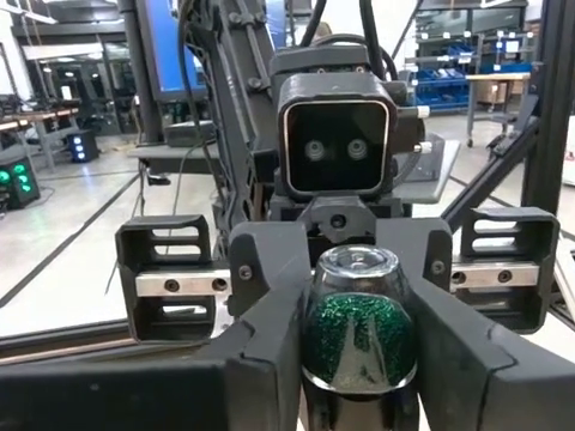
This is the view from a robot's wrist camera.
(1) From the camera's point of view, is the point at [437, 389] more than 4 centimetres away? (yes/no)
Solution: yes
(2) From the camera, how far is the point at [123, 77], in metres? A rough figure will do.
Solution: 5.35 metres
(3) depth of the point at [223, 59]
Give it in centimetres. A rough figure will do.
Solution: 34 centimetres
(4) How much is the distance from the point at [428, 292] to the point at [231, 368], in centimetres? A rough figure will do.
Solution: 6 centimetres
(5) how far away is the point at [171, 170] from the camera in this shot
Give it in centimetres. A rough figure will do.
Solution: 100 centimetres
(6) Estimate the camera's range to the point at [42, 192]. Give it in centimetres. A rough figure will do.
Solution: 454 centimetres
